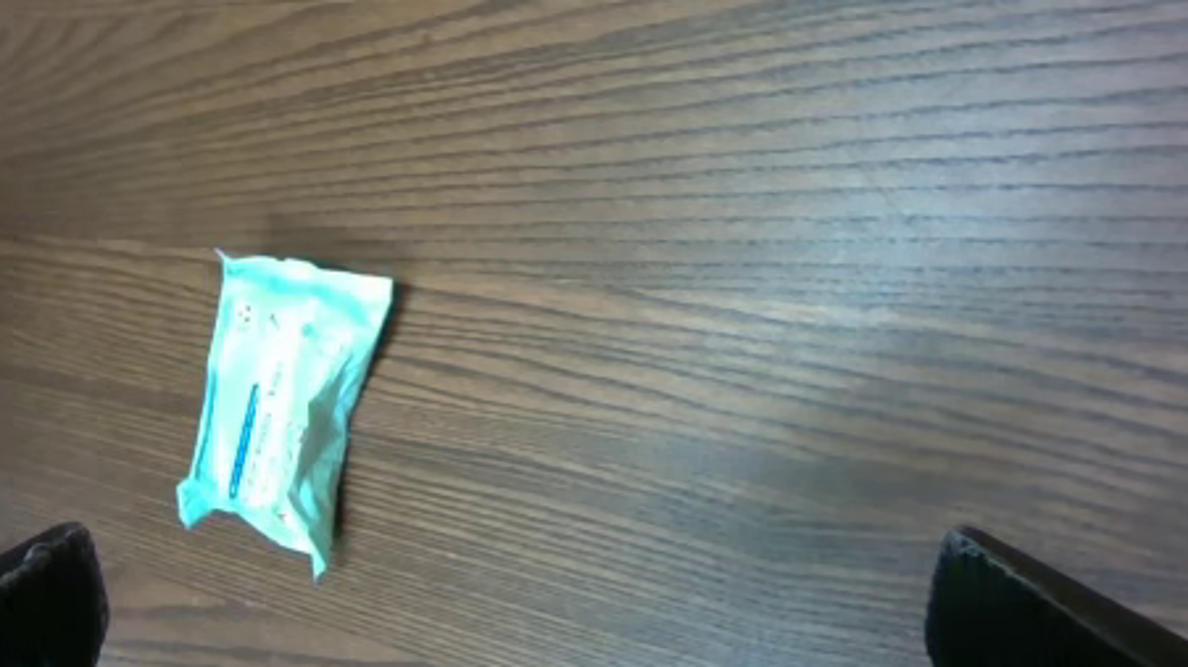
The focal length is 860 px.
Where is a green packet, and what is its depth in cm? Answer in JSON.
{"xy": [298, 320], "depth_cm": 36.6}
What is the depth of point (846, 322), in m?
0.299
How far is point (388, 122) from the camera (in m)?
0.381
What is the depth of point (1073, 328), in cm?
27.1
